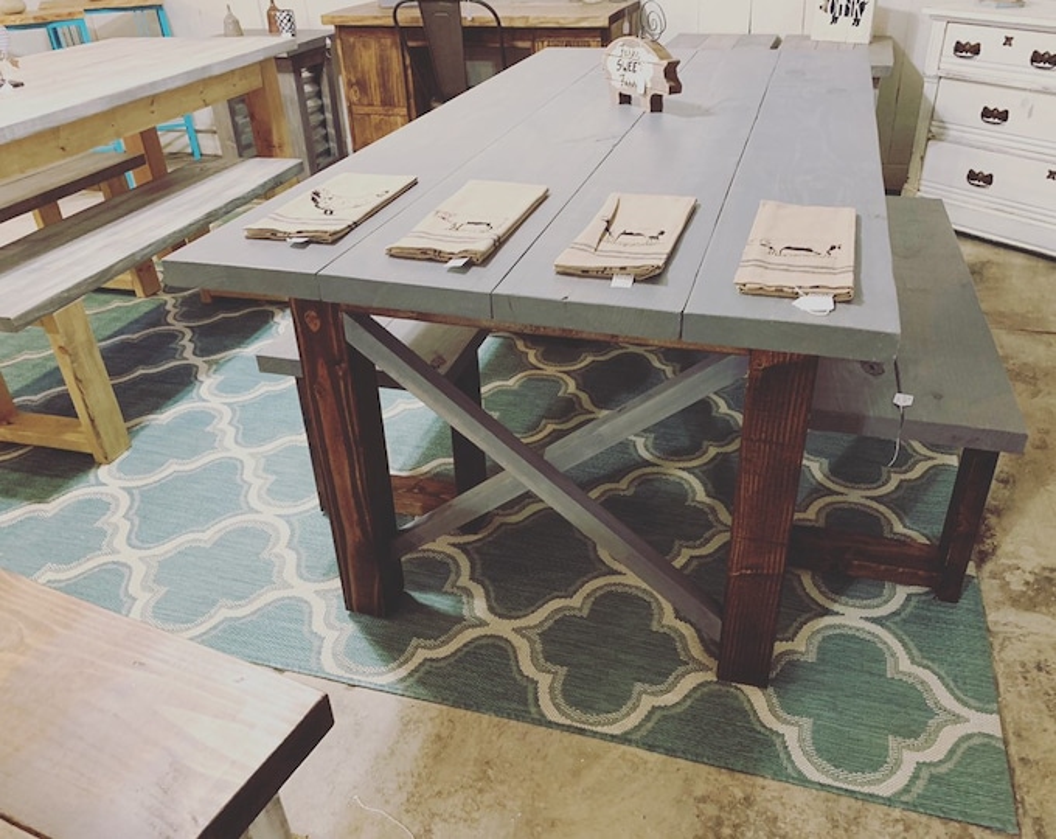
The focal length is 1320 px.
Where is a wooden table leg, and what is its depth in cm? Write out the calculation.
Pixel: (763, 510)
Opposite edges: (741, 681), (785, 355)
Apparent size = sqrt((785 - 741)^2 + (681 - 355)^2) = 329 px
True size ≈ 52.3 cm
Depth = focal length * true size / apparent size = 1320 * 52.3 / 329 = 209.8 cm
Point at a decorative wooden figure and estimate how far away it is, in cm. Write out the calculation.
Pixel: (640, 72)
Opposite edges: (607, 47), (680, 92)
Apparent size = sqrt((680 - 607)^2 + (92 - 47)^2) = 86 px
True size ≈ 17.9 cm
Depth = focal length * true size / apparent size = 1320 * 17.9 / 86 = 274.7 cm
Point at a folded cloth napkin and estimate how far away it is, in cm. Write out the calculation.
Pixel: (331, 207)
Opposite edges: (247, 236), (415, 177)
Apparent size = sqrt((415 - 247)^2 + (236 - 177)^2) = 178 px
True size ≈ 29.9 cm
Depth = focal length * true size / apparent size = 1320 * 29.9 / 178 = 221.7 cm
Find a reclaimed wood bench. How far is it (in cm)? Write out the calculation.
Pixel: (935, 412)
Opposite edges: (904, 580), (941, 204)
Apparent size = sqrt((941 - 904)^2 + (580 - 204)^2) = 378 px
True size ≈ 67.9 cm
Depth = focal length * true size / apparent size = 1320 * 67.9 / 378 = 237.1 cm
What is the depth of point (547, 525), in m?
2.747
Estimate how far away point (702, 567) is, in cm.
259.9
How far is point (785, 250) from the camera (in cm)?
198.2
